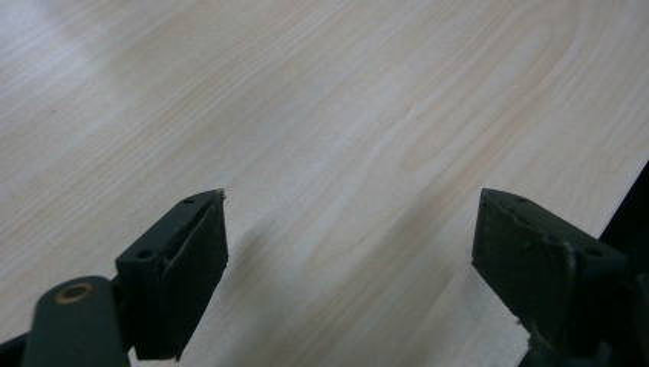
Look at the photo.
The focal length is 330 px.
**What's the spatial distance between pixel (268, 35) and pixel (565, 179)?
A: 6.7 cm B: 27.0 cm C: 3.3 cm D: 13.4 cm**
D: 13.4 cm

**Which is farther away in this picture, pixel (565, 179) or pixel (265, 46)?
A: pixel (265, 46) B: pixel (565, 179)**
A: pixel (265, 46)

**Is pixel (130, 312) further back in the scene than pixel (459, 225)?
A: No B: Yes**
A: No

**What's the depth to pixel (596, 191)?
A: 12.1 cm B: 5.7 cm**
A: 12.1 cm

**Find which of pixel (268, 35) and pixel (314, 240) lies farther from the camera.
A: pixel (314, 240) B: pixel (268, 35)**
B: pixel (268, 35)

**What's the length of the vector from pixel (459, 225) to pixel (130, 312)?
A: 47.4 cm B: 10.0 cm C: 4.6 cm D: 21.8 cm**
B: 10.0 cm

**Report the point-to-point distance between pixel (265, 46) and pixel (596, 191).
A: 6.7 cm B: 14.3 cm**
B: 14.3 cm

